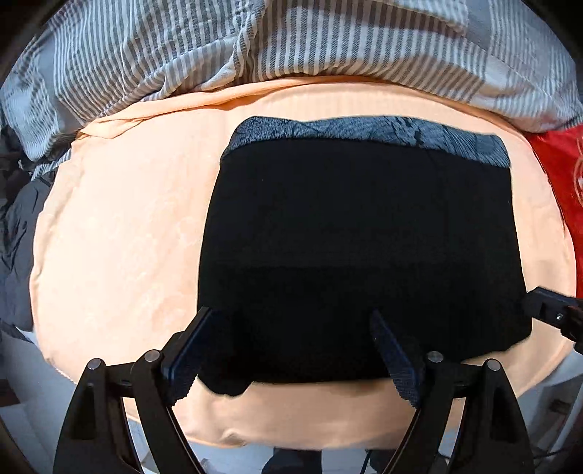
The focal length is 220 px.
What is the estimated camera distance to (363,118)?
128 millimetres

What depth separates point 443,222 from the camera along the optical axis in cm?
10.8

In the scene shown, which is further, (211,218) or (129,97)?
(129,97)

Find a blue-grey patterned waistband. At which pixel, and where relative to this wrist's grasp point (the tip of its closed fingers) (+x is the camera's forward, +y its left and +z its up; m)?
(367, 134), offset (-0.003, -0.049, 0.108)

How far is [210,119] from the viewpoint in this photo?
25.7 cm

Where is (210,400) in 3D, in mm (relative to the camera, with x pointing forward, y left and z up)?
(175, 82, -152)

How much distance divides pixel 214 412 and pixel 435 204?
26.2 centimetres

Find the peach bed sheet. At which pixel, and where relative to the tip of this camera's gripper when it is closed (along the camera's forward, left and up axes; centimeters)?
[120, 237], offset (7.9, 20.5, 4.6)

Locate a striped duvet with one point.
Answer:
(255, 43)

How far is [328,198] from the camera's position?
118 millimetres

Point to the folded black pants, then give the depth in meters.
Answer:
[360, 248], 0.109 meters

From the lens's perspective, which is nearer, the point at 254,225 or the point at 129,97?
the point at 254,225

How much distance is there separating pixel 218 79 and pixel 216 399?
1.272ft

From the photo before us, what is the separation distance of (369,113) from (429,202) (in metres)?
0.185

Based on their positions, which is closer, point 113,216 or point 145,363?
point 145,363

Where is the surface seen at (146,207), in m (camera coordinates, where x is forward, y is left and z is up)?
(0.219, 0.170, 0.046)

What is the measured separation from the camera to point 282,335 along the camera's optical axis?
107 millimetres

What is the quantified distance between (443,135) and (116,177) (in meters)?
0.372

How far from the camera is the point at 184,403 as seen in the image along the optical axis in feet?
0.569

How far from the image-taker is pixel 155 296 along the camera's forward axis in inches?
7.70

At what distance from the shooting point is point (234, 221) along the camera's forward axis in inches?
4.66
